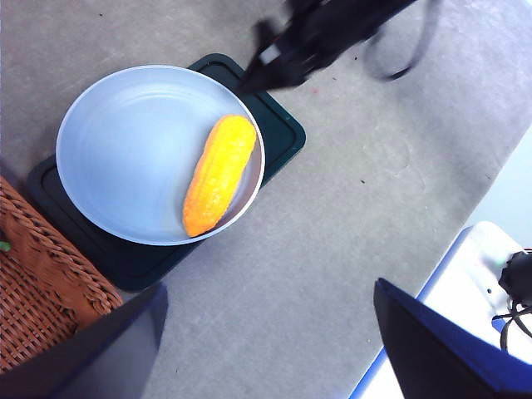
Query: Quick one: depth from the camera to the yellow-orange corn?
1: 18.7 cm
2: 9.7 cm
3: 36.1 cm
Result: 3
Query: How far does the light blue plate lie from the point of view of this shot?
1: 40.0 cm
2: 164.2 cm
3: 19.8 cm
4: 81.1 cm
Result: 1
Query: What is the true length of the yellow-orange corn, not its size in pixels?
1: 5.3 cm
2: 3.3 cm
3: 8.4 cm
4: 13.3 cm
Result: 4
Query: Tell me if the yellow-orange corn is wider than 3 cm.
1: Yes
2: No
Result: 1
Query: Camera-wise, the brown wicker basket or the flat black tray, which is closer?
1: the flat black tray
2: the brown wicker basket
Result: 2
